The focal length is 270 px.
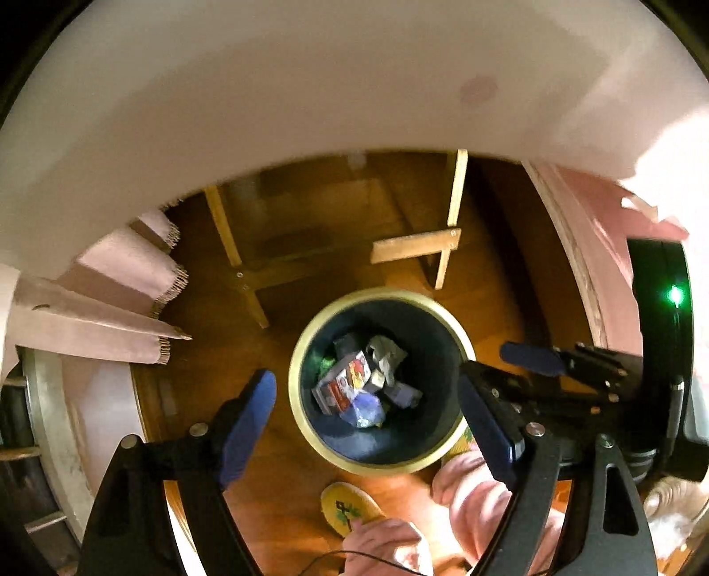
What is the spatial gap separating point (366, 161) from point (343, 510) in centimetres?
84.9

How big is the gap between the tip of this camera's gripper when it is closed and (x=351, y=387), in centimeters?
32.0

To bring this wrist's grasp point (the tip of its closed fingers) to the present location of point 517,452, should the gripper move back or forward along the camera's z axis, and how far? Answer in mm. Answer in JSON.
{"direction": "back", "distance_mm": 66}

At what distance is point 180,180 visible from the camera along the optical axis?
0.198 ft

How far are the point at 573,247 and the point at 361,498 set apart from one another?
604mm

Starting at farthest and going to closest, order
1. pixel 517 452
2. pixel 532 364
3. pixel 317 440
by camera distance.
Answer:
1. pixel 317 440
2. pixel 532 364
3. pixel 517 452

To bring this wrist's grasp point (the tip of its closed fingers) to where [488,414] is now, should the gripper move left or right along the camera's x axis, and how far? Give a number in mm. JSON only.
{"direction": "right", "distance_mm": 43}

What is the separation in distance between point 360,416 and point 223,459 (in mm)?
424

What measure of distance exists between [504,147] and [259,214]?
64.0cm

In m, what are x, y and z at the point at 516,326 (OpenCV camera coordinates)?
(0.382, 0.059, 0.619)

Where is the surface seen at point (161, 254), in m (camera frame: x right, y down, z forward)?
(-0.399, -0.096, 0.422)

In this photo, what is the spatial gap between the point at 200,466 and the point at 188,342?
0.571 meters

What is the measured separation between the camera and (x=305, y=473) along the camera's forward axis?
0.481 m

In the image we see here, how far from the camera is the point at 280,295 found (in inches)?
22.17

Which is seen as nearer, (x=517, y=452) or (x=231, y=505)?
(x=517, y=452)

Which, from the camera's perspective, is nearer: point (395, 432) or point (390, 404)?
point (395, 432)

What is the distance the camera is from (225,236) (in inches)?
14.33

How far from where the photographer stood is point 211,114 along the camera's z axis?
1.76 inches

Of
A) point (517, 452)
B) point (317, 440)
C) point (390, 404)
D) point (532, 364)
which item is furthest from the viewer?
point (390, 404)

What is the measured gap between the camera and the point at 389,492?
0.484 metres

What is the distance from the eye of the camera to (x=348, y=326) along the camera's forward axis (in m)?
0.450

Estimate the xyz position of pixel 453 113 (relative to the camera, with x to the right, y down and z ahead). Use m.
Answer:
(0.026, -0.056, 0.064)

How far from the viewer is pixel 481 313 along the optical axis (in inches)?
24.18

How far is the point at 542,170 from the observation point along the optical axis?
40.4 cm

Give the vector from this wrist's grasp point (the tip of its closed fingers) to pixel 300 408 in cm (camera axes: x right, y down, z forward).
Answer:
(-7.5, 8.7, 16.4)

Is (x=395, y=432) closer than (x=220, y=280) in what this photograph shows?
Yes

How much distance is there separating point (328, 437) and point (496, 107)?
0.377 metres
